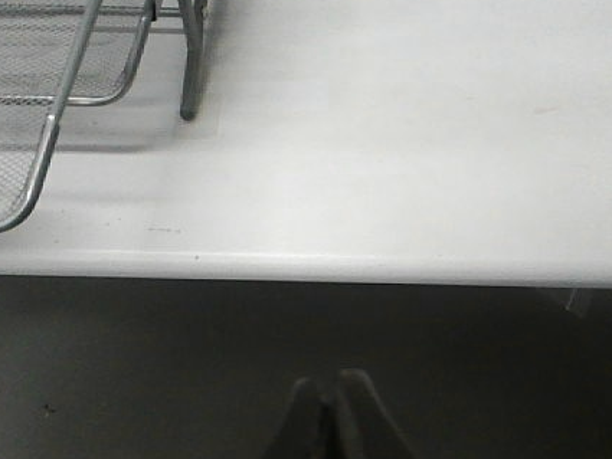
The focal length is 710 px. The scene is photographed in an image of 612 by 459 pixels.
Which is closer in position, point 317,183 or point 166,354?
point 317,183

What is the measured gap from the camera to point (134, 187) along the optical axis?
0.469 meters

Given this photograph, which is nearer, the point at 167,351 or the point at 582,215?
the point at 582,215

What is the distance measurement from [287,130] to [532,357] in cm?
80.5

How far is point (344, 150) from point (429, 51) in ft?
0.363

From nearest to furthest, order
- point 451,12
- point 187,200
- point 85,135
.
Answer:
point 187,200 < point 85,135 < point 451,12

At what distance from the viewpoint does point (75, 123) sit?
50.2 centimetres

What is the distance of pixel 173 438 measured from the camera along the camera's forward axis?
1.146 m

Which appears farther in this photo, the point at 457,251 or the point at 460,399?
the point at 460,399

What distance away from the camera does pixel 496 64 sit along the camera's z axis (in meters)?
0.508

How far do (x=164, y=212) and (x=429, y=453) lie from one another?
0.784m

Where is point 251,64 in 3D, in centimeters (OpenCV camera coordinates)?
(-4.0, -12.1, 52.3)

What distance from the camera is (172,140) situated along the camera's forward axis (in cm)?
48.8

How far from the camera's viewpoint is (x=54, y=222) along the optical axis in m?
0.458

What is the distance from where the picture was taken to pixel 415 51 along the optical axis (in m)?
0.521

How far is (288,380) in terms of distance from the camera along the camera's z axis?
1.170 metres

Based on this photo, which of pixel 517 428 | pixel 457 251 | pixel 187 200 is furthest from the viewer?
pixel 517 428

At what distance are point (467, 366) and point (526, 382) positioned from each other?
0.309 ft

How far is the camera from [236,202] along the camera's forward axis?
0.457 metres

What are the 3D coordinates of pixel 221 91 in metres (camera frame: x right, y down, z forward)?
(-0.061, -0.099, 0.511)

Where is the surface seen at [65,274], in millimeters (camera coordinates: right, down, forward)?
(-150, 28, 447)

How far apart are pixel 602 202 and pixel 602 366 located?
778 millimetres

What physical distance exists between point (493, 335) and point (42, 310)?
0.793 metres
